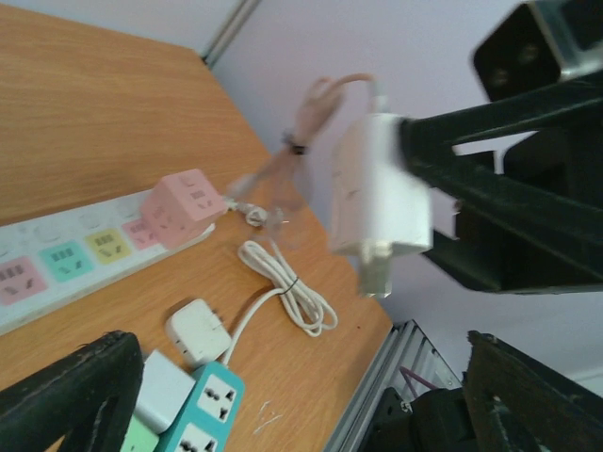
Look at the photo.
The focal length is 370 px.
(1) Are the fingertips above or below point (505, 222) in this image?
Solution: below
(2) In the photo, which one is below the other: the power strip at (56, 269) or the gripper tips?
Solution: the gripper tips
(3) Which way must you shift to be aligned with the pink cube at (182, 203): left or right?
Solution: left
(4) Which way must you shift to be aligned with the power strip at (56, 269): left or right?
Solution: left
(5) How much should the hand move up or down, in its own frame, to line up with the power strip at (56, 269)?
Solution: 10.0 centimetres down
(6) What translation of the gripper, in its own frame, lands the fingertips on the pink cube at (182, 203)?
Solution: 12.3 centimetres left, 7.4 centimetres down, 27.3 centimetres forward
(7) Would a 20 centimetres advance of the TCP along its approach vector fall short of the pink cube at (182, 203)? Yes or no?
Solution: yes
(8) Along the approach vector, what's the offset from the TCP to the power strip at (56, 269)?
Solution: ~18.9 centimetres
